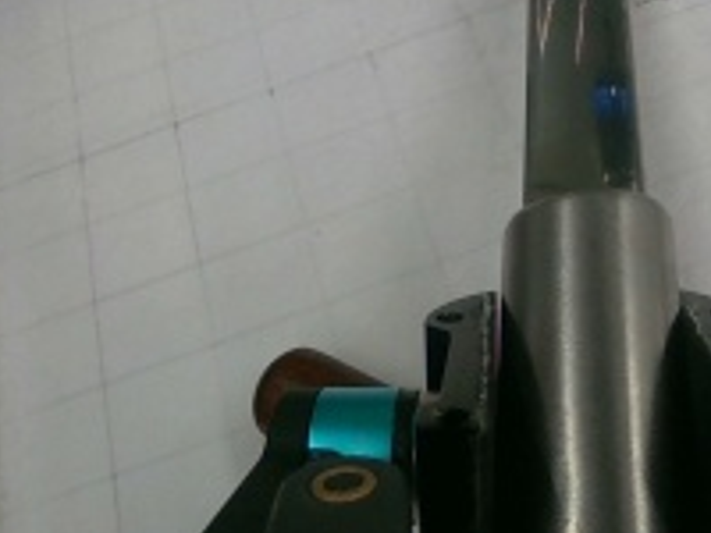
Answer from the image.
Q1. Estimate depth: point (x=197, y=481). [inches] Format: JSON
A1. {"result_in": 5.9}

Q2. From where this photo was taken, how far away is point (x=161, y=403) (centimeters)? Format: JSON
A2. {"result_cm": 16.1}

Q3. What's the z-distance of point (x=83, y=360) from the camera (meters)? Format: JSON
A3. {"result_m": 0.171}

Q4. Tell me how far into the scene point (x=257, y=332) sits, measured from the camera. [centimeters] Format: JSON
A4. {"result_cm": 16.2}

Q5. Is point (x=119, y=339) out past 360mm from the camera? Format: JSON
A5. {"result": false}

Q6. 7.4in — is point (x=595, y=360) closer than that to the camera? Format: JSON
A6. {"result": true}

